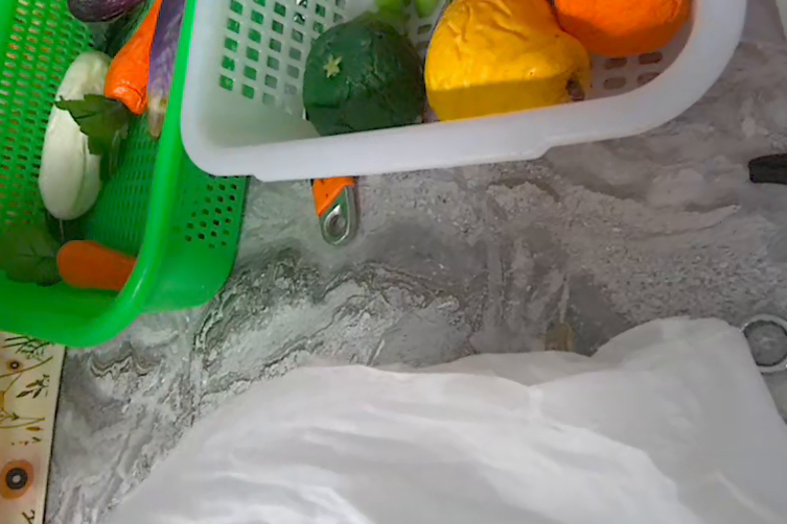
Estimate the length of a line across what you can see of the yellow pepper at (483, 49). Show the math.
Actual span ≈ 6.2 cm
Edges: (426, 58), (572, 37)
Span in pixels = √((572 − 426)² + (58 − 37)²) = 148 px
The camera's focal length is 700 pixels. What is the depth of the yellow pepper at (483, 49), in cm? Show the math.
Distance from the camera = focal length × actual span / span in pixels = 700 × 6.2 / 148 = 29.3 cm
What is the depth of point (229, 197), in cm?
46.4
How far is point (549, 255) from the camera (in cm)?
34.4
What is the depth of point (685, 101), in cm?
21.8
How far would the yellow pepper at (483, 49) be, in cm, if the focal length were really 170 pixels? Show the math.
Distance from the camera = focal length × actual span / span in pixels = 170 × 6.2 / 148 = 7.1 cm
